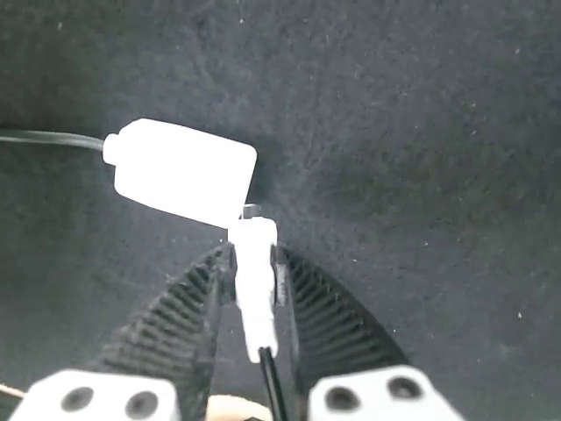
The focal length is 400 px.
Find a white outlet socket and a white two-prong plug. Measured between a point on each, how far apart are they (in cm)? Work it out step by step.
White outlet socket: at (182, 171), depth ≈ 14.1 cm
White two-prong plug: at (252, 284), depth ≈ 12.1 cm
Difference in the image plane ≈ 4.4 cm
Depth difference = 14.1 − 12.1 = 2.0 cm
Total distance = √(difference in the image plane² + depth difference²) = √(4.4² + 2.0²) = 4.8 cm
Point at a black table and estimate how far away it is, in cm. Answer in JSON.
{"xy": [421, 132], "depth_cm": 15.1}
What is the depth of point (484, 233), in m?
0.168
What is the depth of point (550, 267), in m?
0.173
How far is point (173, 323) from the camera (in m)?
0.095
